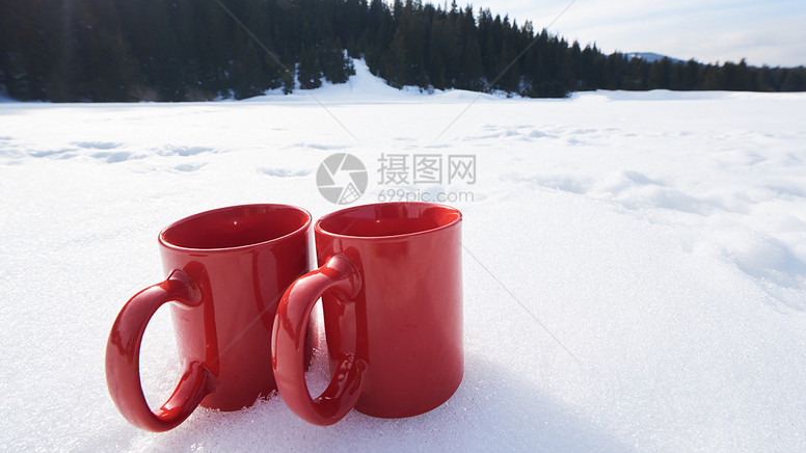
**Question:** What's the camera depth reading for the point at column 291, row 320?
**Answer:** 7.2 inches.

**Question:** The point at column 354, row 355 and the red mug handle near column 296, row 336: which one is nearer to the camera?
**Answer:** The red mug handle near column 296, row 336.

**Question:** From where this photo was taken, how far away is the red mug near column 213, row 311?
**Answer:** 8.7 inches.

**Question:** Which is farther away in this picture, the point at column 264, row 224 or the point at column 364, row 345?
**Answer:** The point at column 264, row 224.

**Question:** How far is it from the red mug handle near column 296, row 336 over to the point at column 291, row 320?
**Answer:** 0.3 inches.

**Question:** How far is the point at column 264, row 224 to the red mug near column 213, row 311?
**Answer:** 3.3 inches.

